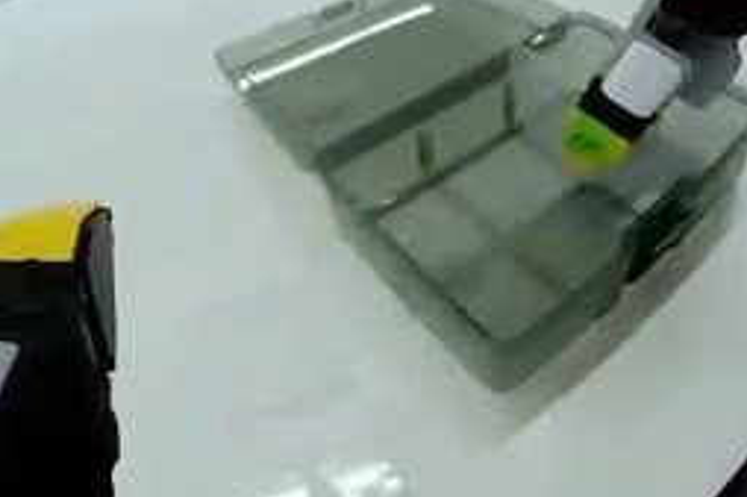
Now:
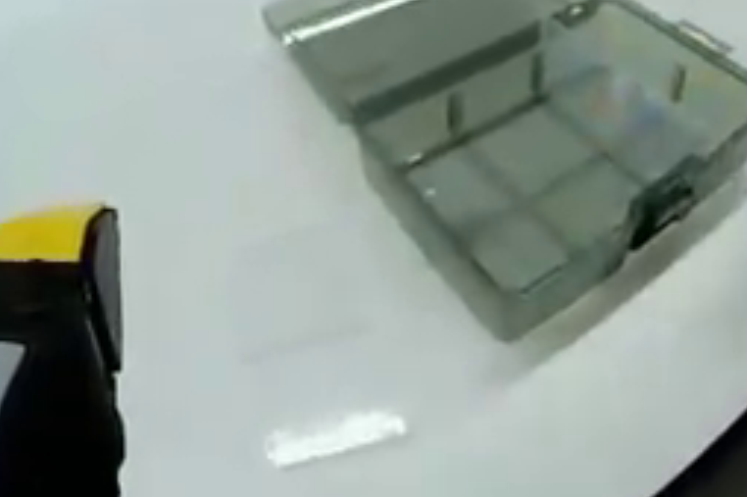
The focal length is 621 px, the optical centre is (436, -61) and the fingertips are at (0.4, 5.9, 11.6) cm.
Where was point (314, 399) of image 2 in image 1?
[303, 462]
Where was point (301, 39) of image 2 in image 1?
[258, 83]
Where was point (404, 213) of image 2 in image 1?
[379, 261]
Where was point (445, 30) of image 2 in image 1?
[409, 65]
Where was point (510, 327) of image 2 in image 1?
[502, 378]
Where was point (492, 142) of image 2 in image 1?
[467, 180]
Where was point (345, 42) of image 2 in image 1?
[305, 84]
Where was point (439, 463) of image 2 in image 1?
out of view
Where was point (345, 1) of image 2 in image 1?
[302, 40]
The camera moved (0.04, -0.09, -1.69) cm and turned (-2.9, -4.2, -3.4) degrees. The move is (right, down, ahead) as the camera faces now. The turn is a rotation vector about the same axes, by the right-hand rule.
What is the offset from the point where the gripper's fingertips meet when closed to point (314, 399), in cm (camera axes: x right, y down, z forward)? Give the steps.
Same point in image 1: (303, 462)
Lens distortion: too large to triangulate
Depth by eye ≈ 17.9 cm
Right of the camera ≈ -4.5 cm
Down from the camera ≈ 16.9 cm
Offset = (right, down, depth) − fingertips = (-4.5, 16.9, 17.9) − (0.4, 5.9, 11.6) = (-4.9, 11.0, 6.3) cm
Between the fingers? no
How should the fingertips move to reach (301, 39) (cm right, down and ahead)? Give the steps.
Same point in image 1: (258, 83)
Lens distortion: small
Corrected for the turn = (258, 83) rotated by (2.9, 4.2, 3.4) degrees = (301, 39)
Shift in x = 301 − 301 = 0 px, too small to triangulate
Depth by eye ≈ 33.4 cm
Right of the camera ≈ -7.5 cm
Down from the camera ≈ 5.5 cm
Offset = (right, down, depth) − fingertips = (-7.5, 5.5, 33.4) − (0.4, 5.9, 11.6) = (-7.9, -0.4, 21.8) cm
Between the fingers? no
